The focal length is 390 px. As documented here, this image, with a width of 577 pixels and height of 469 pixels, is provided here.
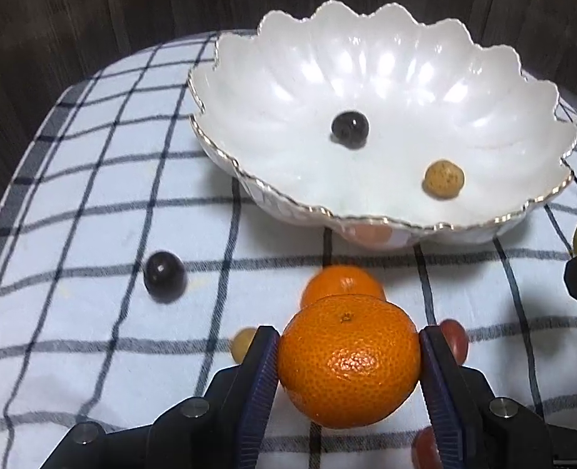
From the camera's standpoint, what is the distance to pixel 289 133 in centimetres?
29.7

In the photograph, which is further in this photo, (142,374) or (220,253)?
(220,253)

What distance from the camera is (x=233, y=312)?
0.212 m

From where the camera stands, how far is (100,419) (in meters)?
0.169

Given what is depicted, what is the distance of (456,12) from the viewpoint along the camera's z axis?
51.6 cm

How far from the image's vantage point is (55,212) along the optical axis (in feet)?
0.856

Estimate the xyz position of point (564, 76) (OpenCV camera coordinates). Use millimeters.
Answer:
(414, -250, 440)

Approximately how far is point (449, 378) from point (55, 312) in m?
0.230

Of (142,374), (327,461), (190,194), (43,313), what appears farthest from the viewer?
(190,194)

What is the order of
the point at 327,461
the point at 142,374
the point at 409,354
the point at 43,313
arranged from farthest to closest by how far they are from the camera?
the point at 43,313
the point at 142,374
the point at 327,461
the point at 409,354

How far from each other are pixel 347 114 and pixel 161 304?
0.609 ft

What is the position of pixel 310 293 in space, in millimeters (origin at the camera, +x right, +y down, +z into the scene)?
(10, 29, 186)

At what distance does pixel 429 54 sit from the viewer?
32.2 centimetres

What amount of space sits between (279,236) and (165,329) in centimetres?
9.1

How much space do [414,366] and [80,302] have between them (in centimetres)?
20.4

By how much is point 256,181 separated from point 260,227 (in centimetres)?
7.5

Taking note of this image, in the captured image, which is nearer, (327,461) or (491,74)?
(327,461)

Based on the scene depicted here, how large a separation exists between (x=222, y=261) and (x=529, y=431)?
0.650ft

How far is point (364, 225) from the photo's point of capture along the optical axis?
0.551ft

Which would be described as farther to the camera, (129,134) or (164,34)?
(164,34)

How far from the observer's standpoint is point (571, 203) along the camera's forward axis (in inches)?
9.73

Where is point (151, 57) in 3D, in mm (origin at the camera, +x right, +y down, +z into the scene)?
(-169, -206, 403)

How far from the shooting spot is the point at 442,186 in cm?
23.9
